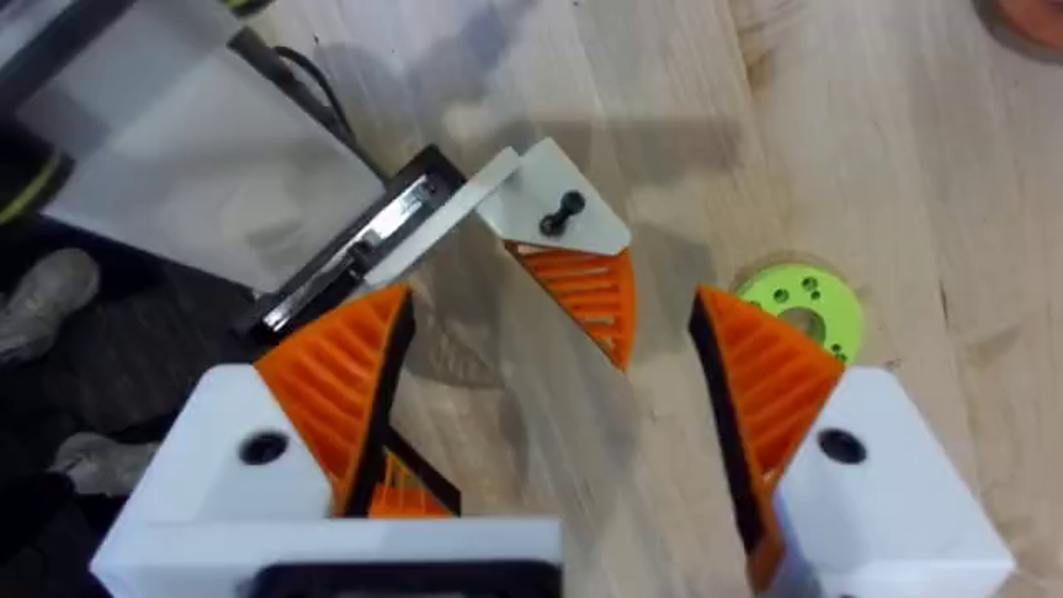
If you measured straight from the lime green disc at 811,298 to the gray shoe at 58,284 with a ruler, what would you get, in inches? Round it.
62 inches
